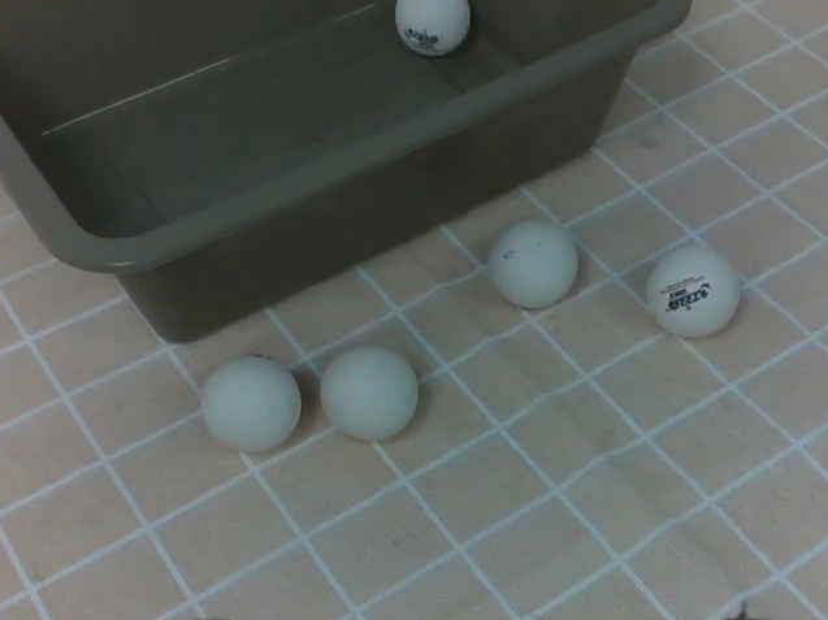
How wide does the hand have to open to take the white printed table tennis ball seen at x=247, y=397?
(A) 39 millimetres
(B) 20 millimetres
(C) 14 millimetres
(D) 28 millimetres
A
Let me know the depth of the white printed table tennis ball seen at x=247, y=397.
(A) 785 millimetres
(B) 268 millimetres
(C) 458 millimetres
C
